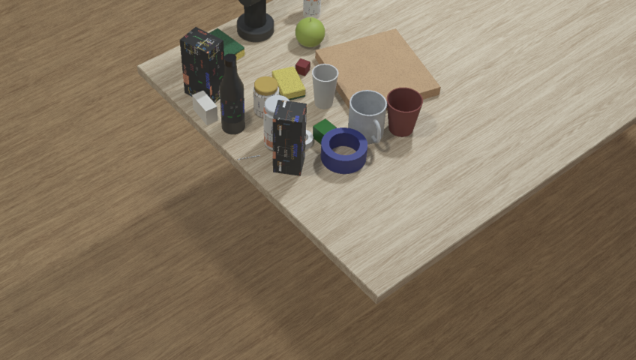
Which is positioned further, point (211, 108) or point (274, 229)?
point (274, 229)

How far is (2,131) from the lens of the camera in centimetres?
350.5

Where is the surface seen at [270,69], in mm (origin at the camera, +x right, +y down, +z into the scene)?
(-129, -299, 2644)

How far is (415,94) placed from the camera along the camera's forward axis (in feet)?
8.080

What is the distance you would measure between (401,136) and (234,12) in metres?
1.708

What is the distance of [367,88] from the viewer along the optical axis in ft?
8.407

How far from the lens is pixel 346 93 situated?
254.8 cm

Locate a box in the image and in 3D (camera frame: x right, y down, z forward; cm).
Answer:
(289, 137), at (-6.8, -9.9, 229.4)

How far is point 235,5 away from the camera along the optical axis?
13.208ft

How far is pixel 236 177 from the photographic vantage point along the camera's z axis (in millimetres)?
3395

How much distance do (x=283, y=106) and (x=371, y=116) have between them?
241 mm

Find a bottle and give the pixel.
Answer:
(232, 97)

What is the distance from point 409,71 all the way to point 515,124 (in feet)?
1.034

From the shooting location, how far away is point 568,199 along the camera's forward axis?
11.082 feet

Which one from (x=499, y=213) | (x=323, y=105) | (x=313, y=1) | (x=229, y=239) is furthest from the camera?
(x=229, y=239)

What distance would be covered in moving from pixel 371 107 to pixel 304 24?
0.339m

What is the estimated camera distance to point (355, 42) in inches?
105.74

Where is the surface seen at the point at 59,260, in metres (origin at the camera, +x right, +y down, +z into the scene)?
(-0.828, 0.258, 3.132)

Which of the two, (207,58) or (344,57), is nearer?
(207,58)
